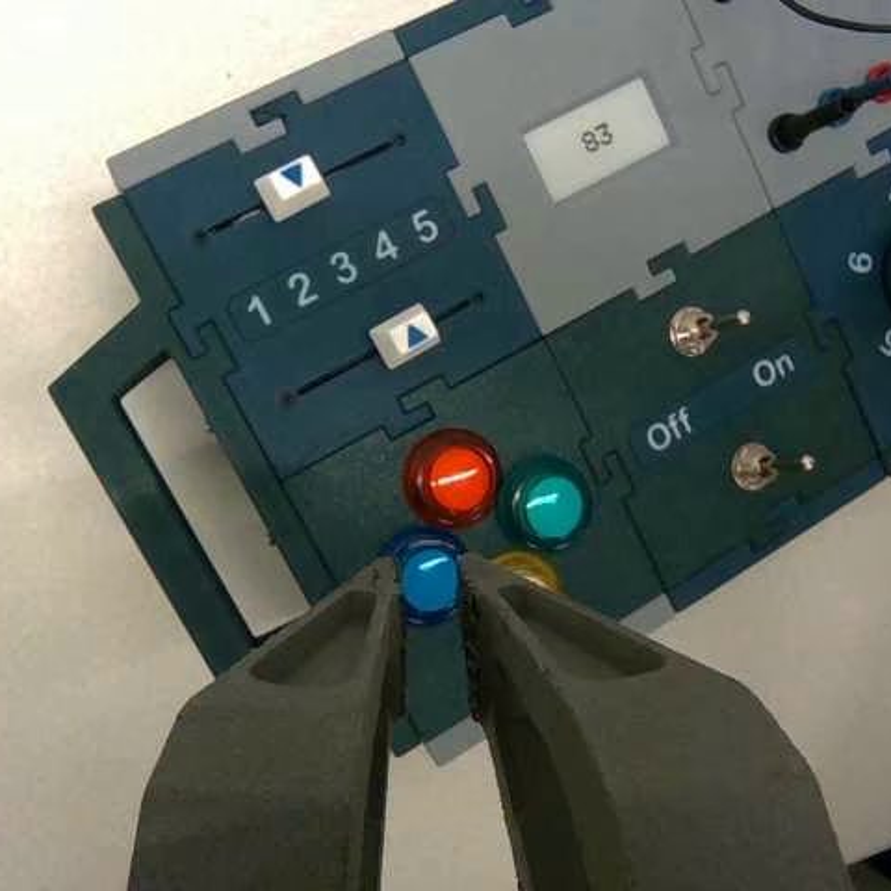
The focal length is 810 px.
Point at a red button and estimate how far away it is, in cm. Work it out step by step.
Position in the image: (451, 463)
Edges: (451, 429), (451, 526)
Span in the image = 526 - 429 = 97 px
Real span: about 3.1 cm
Depth = focal length * real span / span in the image = 810 * 3.1 / 97 = 25.9 cm
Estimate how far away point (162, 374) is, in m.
0.33
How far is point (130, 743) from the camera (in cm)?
33.1
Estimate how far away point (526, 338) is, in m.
0.27
